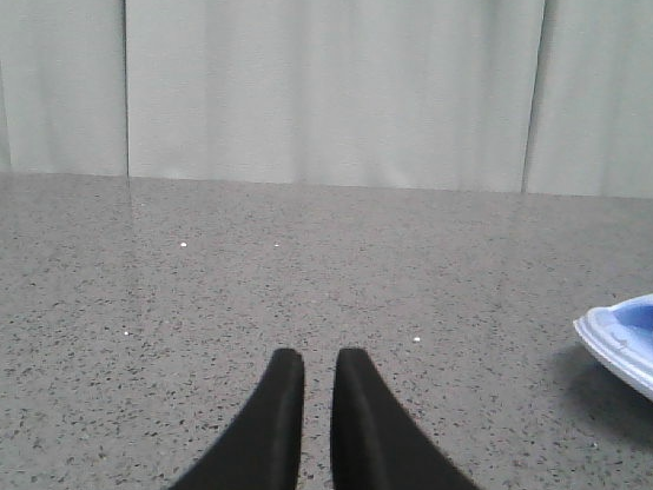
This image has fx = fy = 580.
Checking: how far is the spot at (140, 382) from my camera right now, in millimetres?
287 mm from the camera.
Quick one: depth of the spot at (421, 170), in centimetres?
Depth: 64 cm.
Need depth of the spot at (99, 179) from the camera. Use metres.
About 0.61 m.
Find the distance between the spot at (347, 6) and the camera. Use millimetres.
About 594 mm.
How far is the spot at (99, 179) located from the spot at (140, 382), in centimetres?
approx 38 cm
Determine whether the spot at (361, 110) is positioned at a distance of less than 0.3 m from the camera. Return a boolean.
false
